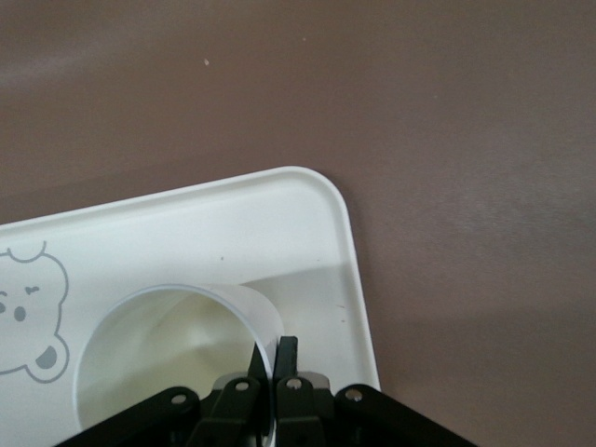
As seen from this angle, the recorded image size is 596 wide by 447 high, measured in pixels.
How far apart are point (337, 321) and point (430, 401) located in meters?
0.07

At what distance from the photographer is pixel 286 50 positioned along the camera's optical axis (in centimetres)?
22.7

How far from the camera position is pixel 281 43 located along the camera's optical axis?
0.23m

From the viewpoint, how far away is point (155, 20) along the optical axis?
0.24 meters

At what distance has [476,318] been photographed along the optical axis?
20.2cm

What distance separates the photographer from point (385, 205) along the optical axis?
8.39 inches

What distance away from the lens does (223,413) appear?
0.10 m

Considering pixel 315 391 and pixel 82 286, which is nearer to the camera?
pixel 315 391

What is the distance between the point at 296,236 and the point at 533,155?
144 mm

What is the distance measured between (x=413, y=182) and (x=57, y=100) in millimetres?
243

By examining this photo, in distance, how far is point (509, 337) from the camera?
0.20 m

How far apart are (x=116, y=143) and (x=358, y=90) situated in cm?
16.1

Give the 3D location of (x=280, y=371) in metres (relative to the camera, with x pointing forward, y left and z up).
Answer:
(0.129, 0.007, -0.053)

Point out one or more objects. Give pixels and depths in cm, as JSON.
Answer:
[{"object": "bear-printed tray", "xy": [234, 223], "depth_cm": 21.9}]

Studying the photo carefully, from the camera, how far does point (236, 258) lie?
0.22 m

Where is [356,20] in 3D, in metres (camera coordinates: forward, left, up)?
(0.223, -0.035, 0.127)

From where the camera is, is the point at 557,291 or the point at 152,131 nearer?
the point at 557,291
